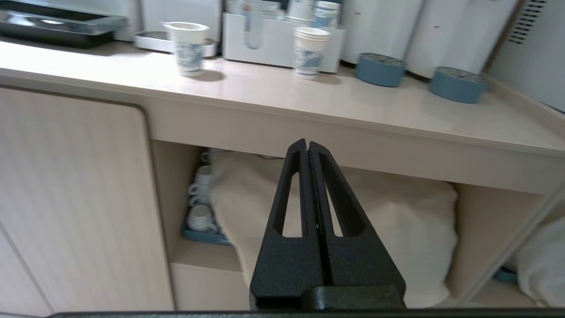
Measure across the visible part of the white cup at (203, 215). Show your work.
Physical span ≈ 7.5 cm
Opposite edges: (201, 231), (205, 205)
Span in pixels = √((205 − 201)² + (231 − 205)²) = 26 px
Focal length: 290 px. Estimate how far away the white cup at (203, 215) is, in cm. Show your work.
Depth = focal length × physical span / span in pixels = 290 × 7.5 / 26 = 83.7 cm
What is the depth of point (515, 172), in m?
0.55
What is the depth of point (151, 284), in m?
0.81
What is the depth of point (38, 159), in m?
0.58
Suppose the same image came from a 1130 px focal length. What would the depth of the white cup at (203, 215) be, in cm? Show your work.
Depth = focal length × physical span / span in pixels = 1130 × 7.5 / 26 = 326.0 cm
